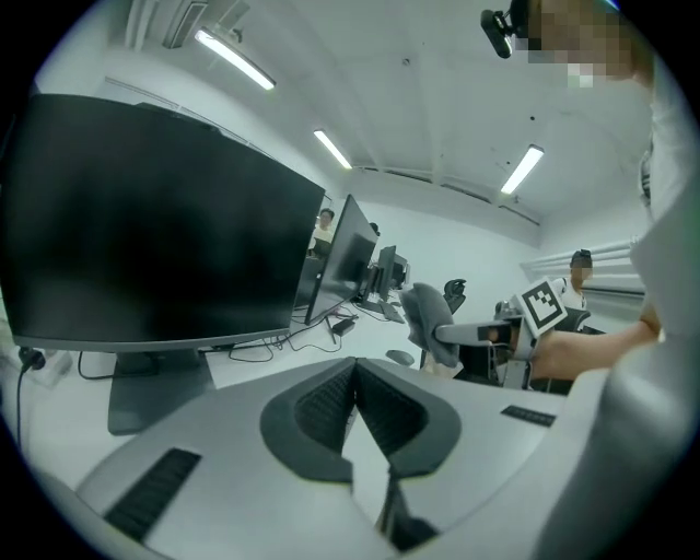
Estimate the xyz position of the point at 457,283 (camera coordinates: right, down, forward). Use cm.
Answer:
(83.4, 3.5, 118.1)

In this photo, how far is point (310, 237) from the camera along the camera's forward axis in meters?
0.317

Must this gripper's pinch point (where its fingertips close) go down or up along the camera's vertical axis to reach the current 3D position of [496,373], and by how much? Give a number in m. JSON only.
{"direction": "down", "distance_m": 0.084}

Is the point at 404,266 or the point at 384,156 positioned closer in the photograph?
the point at 404,266

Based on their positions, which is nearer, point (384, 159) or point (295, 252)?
point (295, 252)

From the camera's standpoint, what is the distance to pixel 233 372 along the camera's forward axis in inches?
11.60

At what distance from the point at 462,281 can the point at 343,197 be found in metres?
3.994

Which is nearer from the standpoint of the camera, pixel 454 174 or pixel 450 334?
pixel 450 334

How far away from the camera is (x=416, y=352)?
2.179ft

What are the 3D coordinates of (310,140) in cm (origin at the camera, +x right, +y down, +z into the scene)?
(-87.8, -288.0, 276.3)

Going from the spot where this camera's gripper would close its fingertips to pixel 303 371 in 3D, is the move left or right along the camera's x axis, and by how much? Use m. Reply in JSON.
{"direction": "left", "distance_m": 0.035}

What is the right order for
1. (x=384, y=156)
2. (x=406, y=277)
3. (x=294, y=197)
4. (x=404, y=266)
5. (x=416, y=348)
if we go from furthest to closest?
1. (x=384, y=156)
2. (x=406, y=277)
3. (x=404, y=266)
4. (x=416, y=348)
5. (x=294, y=197)

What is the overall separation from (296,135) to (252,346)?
3675 millimetres

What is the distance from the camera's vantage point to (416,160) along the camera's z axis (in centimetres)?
305.7

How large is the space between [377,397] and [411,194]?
14.254 ft

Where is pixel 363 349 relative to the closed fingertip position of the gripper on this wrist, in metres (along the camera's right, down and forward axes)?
(0.034, 0.209, 0.478)

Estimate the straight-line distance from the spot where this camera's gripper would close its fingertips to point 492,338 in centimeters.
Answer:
19.9

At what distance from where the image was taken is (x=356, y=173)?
4.157m

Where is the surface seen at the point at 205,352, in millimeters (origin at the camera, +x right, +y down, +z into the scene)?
(-351, 175, 296)

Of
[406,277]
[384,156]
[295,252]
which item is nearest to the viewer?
[295,252]

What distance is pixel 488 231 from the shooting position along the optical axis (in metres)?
2.910

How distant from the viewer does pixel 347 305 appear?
41.00 inches

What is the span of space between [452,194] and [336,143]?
9.677ft

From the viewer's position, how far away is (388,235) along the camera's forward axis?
3.705 meters

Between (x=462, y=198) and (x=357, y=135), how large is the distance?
107.25 inches

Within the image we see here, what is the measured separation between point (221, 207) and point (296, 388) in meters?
0.242

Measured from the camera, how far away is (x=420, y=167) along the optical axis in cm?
327.1
